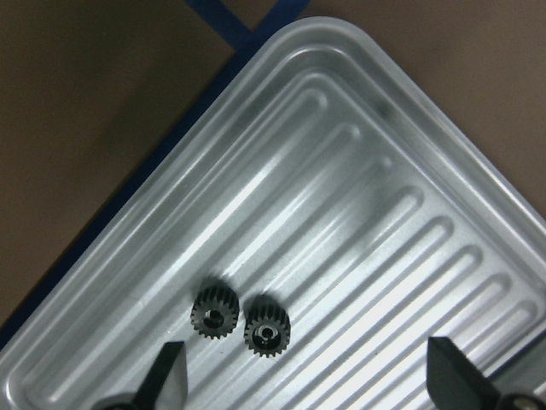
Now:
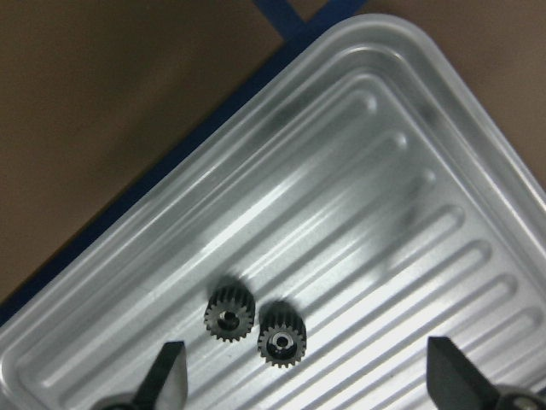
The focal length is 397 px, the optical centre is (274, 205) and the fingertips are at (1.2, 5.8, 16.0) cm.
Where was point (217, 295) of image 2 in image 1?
[201, 296]
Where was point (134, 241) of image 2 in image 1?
[117, 254]
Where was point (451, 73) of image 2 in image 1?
[391, 64]
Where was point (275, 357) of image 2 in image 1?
[262, 347]
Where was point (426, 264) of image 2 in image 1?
[394, 244]
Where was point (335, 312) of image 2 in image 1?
[316, 299]
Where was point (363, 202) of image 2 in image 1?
[327, 193]
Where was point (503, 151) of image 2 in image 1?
[449, 131]
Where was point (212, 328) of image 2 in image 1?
[199, 327]
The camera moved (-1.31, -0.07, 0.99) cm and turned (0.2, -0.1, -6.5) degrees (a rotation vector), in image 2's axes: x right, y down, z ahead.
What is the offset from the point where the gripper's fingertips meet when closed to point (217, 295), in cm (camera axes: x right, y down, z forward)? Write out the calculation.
Same point in image 1: (201, 296)
Lens distortion: small
With the camera's turn undone = (201, 296) rotated by (-0.2, 0.1, 6.5) degrees = (192, 289)
Disparity in x = 192 - 217 = -25 px
Pixels from centre = 192 - 274 = -82 px
Depth = (focal length × move right - pixels from centre × move ahead) / disparity = (397 × (-1.31) - (-82) × 0.99) / (-25) = (-520.07 - (-81.18)) / (-25) = -438.89 / (-25) = 17.6 cm
Right of the camera = (x - centre x) × depth / focal length = (217 - 274) × 17.6 / 397 = -2.5 cm
Down from the camera = (y - centre y) × depth / focal length = (295 - 205) × 17.6 / 397 = 4.0 cm
From the fingertips = (right, down, depth) - fingertips = (-2.5, 4.0, 17.6) - (1.2, 5.8, 16.0) = (-3.7, -1.8, 1.6) cm
Between the fingers? no
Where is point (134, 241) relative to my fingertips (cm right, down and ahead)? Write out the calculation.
Same point in image 1: (117, 254)
Lens distortion: small
With the camera's turn undone = (117, 254) rotated by (-0.2, 0.1, 6.5) degrees = (113, 237)
Disparity in x = 113 - 134 = -21 px
Pixels from centre = 113 - 274 = -161 px
Depth = (focal length × move right - pixels from centre × move ahead) / disparity = (397 × (-1.31) - (-161) × 0.99) / (-21) = (-520.07 - (-159.39)) / (-21) = -360.68 / (-21) = 17.2 cm
Right of the camera = (x - centre x) × depth / focal length = (134 - 274) × 17.2 / 397 = -6.1 cm
Down from the camera = (y - centre y) × depth / focal length = (241 - 205) × 17.2 / 397 = 1.6 cm
From the fingertips = (right, down, depth) - fingertips = (-6.1, 1.6, 17.2) - (1.2, 5.8, 16.0) = (-7.3, -4.2, 1.2) cm
Between the fingers? no
